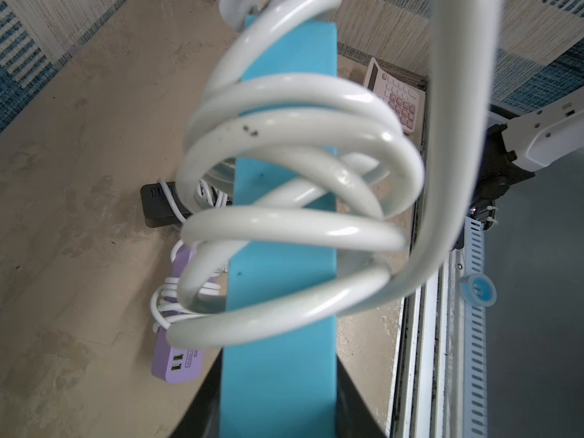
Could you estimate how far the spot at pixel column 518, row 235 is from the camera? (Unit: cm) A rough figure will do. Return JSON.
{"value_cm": 50}

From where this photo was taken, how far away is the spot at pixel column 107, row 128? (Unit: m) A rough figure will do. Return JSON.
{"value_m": 0.39}

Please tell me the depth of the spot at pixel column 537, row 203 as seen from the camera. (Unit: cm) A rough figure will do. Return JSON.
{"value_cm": 54}

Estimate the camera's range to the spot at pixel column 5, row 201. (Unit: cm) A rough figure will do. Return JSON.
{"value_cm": 33}

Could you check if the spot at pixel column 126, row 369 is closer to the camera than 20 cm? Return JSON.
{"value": false}

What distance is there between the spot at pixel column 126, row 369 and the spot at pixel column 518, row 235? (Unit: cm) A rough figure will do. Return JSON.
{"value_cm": 69}

